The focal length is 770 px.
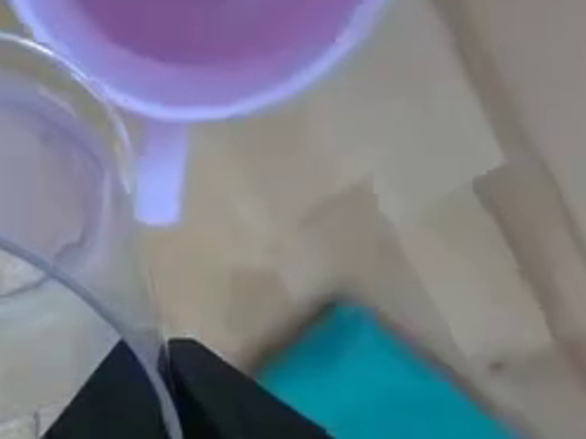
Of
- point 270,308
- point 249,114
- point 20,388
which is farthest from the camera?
point 270,308

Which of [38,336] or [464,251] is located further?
[464,251]

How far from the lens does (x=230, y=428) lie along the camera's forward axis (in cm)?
7.9

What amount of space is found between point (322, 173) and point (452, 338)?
0.273 ft

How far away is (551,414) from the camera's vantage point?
325mm

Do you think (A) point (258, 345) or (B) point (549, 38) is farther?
(A) point (258, 345)

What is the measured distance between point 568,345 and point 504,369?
0.024 metres

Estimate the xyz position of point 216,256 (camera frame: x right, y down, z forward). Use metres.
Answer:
(-0.028, 0.013, 0.282)

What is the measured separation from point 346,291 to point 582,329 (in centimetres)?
8.8

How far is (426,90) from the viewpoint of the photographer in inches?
10.75

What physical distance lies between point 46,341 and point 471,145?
177mm

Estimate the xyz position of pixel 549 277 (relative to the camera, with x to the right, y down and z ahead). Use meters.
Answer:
(0.088, 0.021, 0.304)

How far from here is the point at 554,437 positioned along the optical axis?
0.329 m

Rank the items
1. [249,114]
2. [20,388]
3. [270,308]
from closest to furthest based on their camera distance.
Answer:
[20,388] < [249,114] < [270,308]

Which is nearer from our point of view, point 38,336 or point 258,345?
point 38,336

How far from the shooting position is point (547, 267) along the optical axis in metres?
0.302

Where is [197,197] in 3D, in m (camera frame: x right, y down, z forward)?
(-0.034, -0.008, 0.273)

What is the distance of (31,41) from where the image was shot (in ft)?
0.806

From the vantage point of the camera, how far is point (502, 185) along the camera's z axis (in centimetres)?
28.9

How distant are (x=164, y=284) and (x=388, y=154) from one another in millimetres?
91

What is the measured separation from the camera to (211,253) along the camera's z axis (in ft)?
0.923

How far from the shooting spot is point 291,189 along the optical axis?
278mm

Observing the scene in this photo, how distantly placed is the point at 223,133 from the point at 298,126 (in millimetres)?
26
